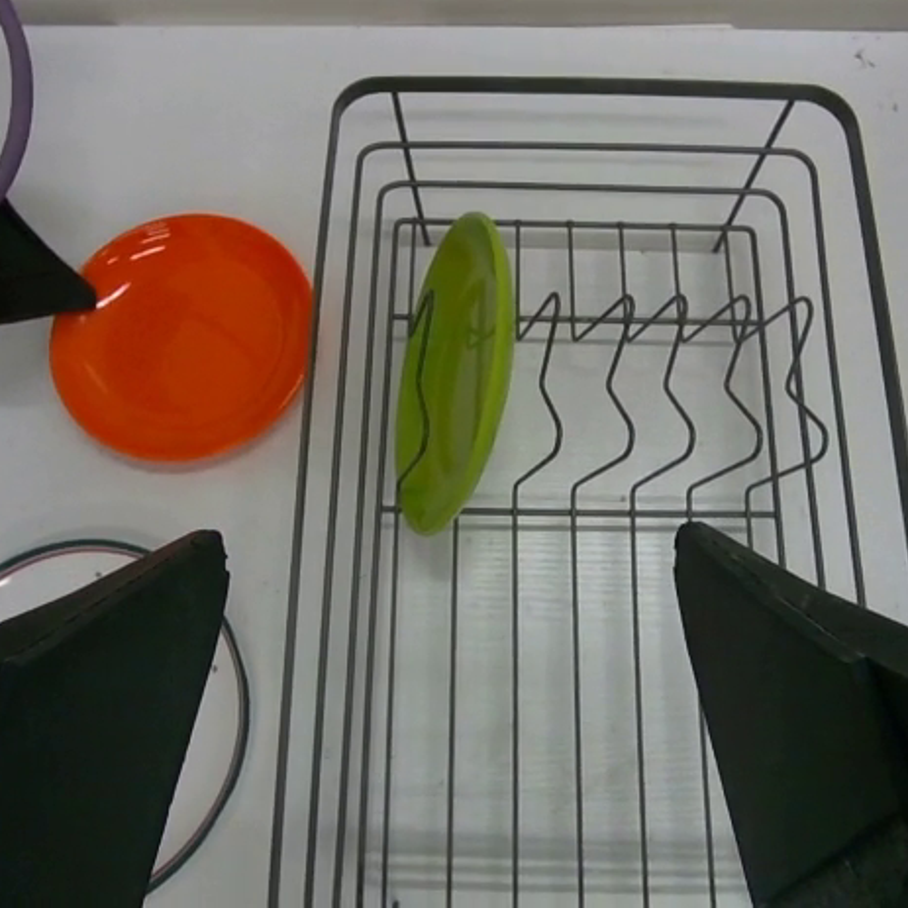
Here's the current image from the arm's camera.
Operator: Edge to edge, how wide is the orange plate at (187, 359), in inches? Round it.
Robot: 6 in
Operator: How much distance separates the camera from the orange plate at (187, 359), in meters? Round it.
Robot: 0.44 m
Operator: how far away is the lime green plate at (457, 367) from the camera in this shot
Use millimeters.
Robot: 348 mm
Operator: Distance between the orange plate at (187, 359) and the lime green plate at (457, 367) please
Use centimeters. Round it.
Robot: 18 cm
